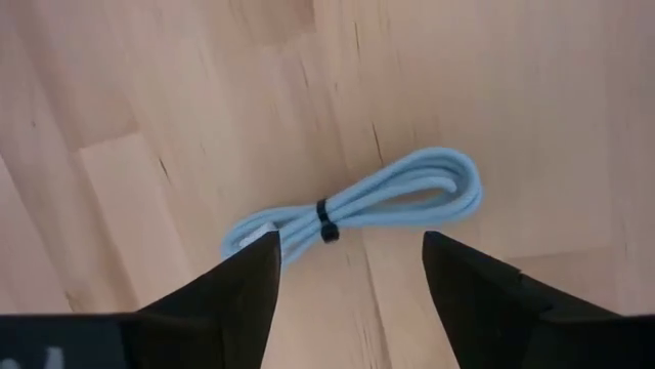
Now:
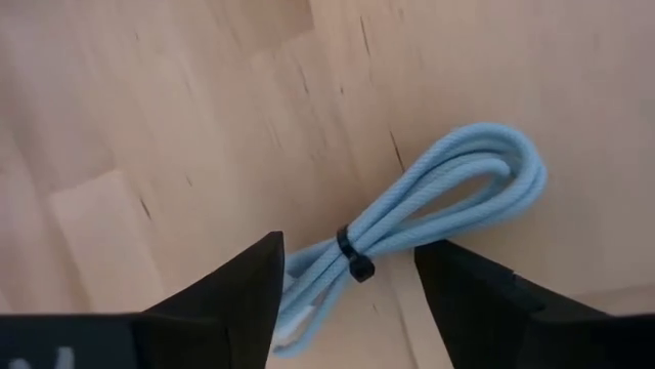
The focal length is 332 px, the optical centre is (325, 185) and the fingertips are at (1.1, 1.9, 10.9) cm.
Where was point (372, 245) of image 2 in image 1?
[344, 218]
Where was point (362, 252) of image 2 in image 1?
[334, 222]
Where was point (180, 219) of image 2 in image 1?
[193, 179]
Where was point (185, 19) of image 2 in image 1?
[205, 8]
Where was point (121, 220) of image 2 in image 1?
[141, 176]
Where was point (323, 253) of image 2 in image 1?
[303, 215]
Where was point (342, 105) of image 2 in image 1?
[335, 98]
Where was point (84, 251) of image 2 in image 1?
[108, 200]
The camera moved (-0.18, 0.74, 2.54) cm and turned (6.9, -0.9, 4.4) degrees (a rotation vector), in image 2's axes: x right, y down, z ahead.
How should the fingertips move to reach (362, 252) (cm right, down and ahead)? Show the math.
Match in image 1: (334, 222)
Lens distortion: small, but the point shifts too little to triangulate reliably
Depth by eye ≈ 9.3 cm
Right of the camera = (x - centre x) · depth / focal length = (362 - 325) · 9.3 / 332 = 1.0 cm
Down from the camera = (y - centre y) · depth / focal length = (252 - 185) · 9.3 / 332 = 1.9 cm
From the fingertips = (right, down, depth) - fingertips = (1.0, 1.9, 9.3) - (1.1, 1.9, 10.9) = (-0.1, 0.0, -1.6) cm
If I closed now, would that point be between the fingertips? yes
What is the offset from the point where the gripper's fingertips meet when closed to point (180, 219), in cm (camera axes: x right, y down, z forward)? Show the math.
Match in image 1: (193, 179)
Lens distortion: small
With the camera's turn undone = (193, 179) rotated by (-6.9, 0.9, -4.4) degrees = (200, 229)
Parallax in x = 200 - 180 = 20 px
Pixels from centre = 200 - 325 = -125 px
Depth = (focal length · move right - pixels from centre · move ahead) / parallax = (332 · (-0.18) - (-125) · 2.54) / 20 = (-59.76 - (-317.5)) / 20 = 257.74 / 20 = 12.9 cm
Right of the camera = (x - centre x) · depth / focal length = (180 - 325) · 12.9 / 332 = -5.6 cm
Down from the camera = (y - centre y) · depth / focal length = (219 - 185) · 12.9 / 332 = 1.3 cm
From the fingertips = (right, down, depth) - fingertips = (-5.6, 1.3, 12.9) - (1.1, 1.9, 10.9) = (-6.7, -0.6, 2.0) cm
If I closed now, would that point be between the fingertips? no
